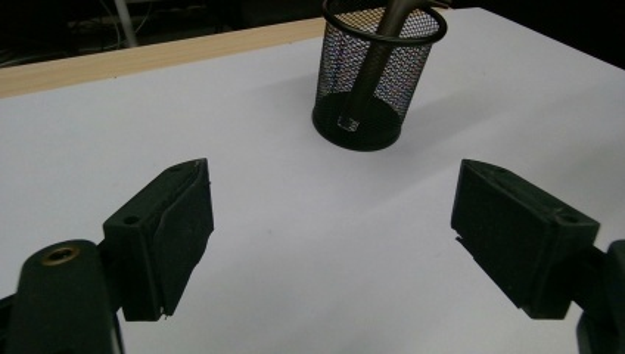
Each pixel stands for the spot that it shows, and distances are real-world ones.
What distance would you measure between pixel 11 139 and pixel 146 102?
10.0 cm

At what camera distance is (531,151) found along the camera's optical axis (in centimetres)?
29.9

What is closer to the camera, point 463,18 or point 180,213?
point 180,213

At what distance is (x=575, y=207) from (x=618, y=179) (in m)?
0.07

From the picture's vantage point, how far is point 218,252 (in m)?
0.20

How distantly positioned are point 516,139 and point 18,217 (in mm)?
403

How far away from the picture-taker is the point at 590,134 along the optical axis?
32.9cm

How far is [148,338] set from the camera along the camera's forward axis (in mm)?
161

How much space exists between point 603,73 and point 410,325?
48.2cm

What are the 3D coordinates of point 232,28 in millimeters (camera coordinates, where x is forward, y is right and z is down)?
(1005, -254, -468)

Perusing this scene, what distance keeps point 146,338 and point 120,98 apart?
0.22 metres

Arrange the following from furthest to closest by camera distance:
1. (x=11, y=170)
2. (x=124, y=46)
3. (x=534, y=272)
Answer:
(x=124, y=46) → (x=11, y=170) → (x=534, y=272)

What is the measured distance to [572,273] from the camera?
0.07 m

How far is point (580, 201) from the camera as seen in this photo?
0.26 m

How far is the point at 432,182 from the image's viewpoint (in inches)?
10.16

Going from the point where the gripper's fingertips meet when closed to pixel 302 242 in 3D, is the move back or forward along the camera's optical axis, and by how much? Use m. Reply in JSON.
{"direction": "forward", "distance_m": 0.097}

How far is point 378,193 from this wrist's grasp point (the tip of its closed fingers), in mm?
139

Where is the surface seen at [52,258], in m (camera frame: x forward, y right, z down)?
(0.063, -0.051, 0.016)

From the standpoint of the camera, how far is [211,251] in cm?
19.7

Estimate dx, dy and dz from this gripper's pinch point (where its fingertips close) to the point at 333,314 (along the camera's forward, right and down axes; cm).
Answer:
(6.8, 0.2, 7.5)

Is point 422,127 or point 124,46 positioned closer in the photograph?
point 422,127

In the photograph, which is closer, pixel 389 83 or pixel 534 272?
pixel 534 272

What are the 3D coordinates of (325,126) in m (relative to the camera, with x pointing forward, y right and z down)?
(0.275, 0.011, -0.044)

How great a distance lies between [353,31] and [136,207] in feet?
0.59

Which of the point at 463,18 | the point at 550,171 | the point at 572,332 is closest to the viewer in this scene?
the point at 572,332

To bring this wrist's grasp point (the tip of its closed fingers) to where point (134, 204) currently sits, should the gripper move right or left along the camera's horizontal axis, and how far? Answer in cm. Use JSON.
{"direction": "left", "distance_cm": 5.1}

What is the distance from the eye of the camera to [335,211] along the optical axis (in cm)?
22.8
